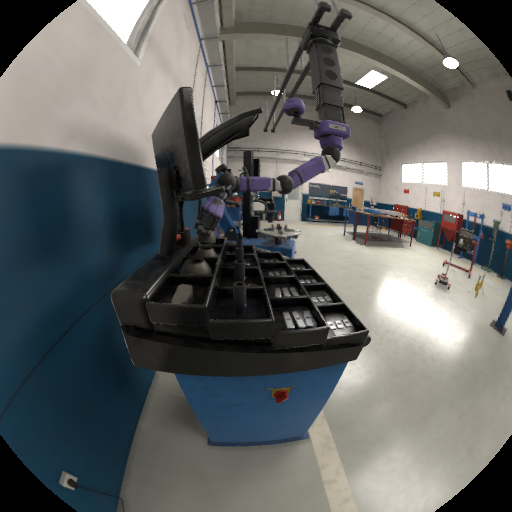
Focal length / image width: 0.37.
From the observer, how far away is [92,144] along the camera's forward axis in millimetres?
476

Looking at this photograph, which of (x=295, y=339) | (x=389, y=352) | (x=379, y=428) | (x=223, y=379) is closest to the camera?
(x=295, y=339)

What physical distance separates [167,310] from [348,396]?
1243 mm

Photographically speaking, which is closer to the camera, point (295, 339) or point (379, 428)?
point (295, 339)

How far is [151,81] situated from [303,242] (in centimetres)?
454.3

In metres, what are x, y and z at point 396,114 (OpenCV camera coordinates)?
(7.279, -7.331, 5.779)

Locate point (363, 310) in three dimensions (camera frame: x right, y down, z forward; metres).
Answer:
(1.209, 0.613, 1.816)

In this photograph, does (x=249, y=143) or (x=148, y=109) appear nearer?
(x=148, y=109)

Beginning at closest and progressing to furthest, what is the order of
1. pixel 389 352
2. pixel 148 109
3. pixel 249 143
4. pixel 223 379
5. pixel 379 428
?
pixel 223 379
pixel 379 428
pixel 148 109
pixel 389 352
pixel 249 143

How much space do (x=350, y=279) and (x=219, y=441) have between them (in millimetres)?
2639

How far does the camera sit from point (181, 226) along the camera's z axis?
4.366 feet

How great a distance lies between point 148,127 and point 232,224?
1.933 meters

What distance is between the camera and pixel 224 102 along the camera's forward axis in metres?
3.471

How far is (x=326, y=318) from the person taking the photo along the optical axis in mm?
506

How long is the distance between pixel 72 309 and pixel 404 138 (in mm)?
11341

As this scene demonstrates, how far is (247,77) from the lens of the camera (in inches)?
202.98

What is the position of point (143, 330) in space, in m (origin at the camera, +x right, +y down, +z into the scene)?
(-0.254, 0.168, 0.350)

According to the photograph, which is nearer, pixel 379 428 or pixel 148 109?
pixel 379 428

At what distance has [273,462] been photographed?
0.518m

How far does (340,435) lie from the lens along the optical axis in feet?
2.038

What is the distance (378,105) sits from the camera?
5984mm

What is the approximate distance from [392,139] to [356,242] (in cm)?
737.1

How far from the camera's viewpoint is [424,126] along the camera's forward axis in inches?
173.34
